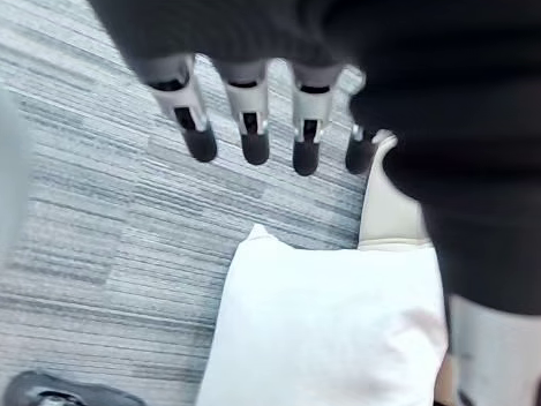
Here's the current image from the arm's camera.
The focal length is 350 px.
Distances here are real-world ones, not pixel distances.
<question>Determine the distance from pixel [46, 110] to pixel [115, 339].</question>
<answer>34.7 cm</answer>
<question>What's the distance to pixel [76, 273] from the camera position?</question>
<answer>52.4 cm</answer>
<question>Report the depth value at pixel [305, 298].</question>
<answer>38.8 cm</answer>
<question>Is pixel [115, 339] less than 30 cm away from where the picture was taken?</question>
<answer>nope</answer>
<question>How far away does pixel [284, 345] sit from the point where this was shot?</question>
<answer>38.3 cm</answer>
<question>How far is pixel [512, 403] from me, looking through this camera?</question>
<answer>6.5 cm</answer>
